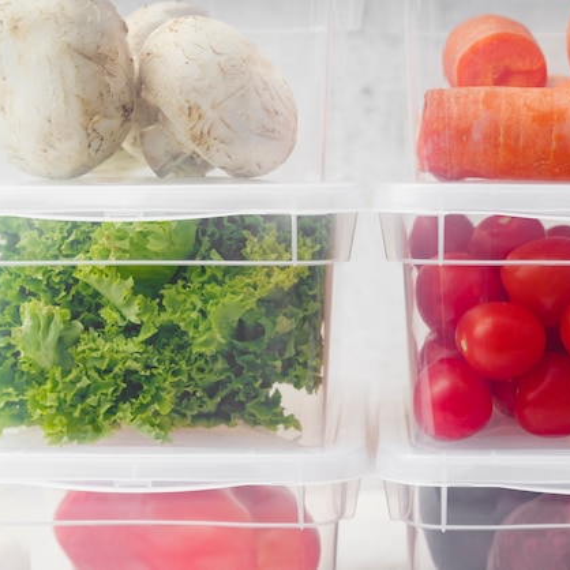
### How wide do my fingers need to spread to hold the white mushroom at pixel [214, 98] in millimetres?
Looks like 62 millimetres.

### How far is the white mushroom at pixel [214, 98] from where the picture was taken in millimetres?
It's 485 millimetres away.

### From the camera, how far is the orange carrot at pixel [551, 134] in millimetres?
Roughly 487 millimetres from the viewpoint.

